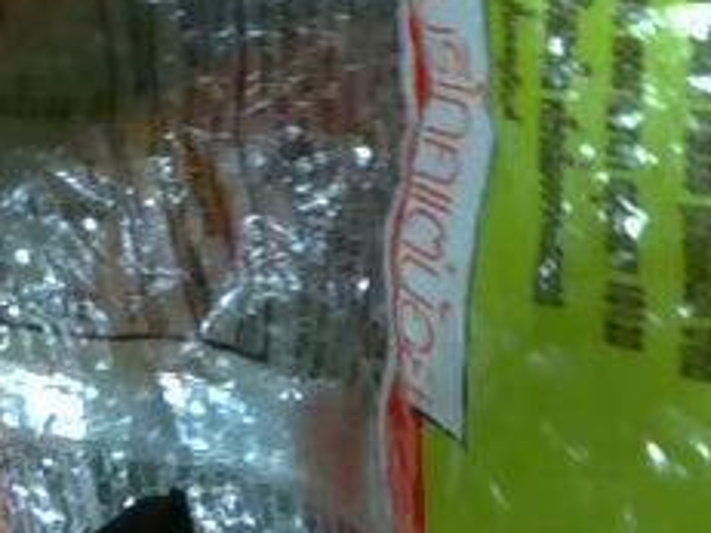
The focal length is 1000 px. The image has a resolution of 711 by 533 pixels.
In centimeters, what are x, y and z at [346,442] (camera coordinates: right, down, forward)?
(0.0, 1.7, 9.8)

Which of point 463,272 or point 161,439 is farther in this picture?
point 161,439

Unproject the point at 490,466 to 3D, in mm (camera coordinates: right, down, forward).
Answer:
(11, 16, 83)

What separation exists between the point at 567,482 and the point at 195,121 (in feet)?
0.161

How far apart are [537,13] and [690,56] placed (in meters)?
0.012

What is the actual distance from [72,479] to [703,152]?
0.085 meters

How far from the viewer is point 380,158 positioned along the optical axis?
89 millimetres

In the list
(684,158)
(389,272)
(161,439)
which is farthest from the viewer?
(161,439)

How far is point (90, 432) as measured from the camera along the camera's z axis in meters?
0.118

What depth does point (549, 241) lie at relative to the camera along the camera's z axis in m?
0.074

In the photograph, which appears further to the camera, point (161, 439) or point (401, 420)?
point (161, 439)

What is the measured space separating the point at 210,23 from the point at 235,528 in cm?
5.3

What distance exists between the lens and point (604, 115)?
69 millimetres

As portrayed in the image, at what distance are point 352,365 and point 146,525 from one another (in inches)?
0.88

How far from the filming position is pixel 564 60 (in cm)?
7.0

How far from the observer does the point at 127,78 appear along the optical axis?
0.332 feet

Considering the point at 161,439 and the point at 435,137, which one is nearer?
the point at 435,137

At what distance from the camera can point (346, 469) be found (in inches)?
3.88

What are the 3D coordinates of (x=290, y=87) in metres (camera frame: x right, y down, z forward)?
(-0.006, -0.017, 0.093)

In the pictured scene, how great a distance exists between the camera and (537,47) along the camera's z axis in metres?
0.071

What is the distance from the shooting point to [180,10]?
97mm

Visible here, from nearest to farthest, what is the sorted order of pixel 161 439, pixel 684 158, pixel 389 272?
pixel 684 158, pixel 389 272, pixel 161 439
